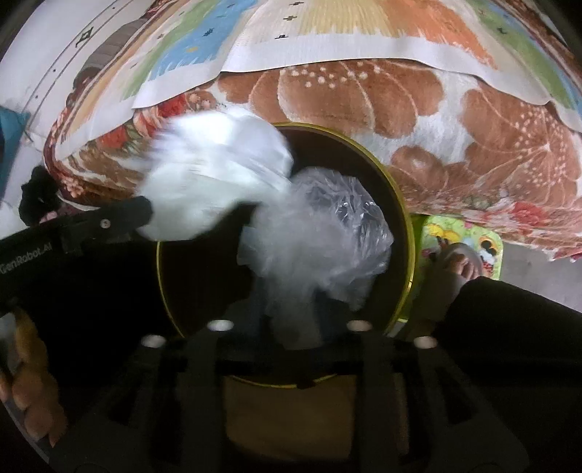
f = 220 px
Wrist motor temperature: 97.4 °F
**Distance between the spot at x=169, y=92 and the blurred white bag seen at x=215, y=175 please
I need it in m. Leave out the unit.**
0.18

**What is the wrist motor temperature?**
The wrist motor temperature is 97.4 °F.

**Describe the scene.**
A dark round tray or dish with a gold-coloured rim holds a crumpled, see-through bag, and a blurry white object is above its left side. Behind it is a brown floral cloth with a striped, multicoloured covering along the top. Black gripper parts are in the foreground, and a person's fingers show at the left edge.

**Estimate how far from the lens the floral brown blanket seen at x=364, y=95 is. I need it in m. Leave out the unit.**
0.15

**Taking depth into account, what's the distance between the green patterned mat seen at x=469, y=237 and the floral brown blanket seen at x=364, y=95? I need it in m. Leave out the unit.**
0.38

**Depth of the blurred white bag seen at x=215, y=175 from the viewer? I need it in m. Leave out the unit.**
0.13

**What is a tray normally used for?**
Holding or carrying things.

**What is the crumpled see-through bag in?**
The dark round dish.

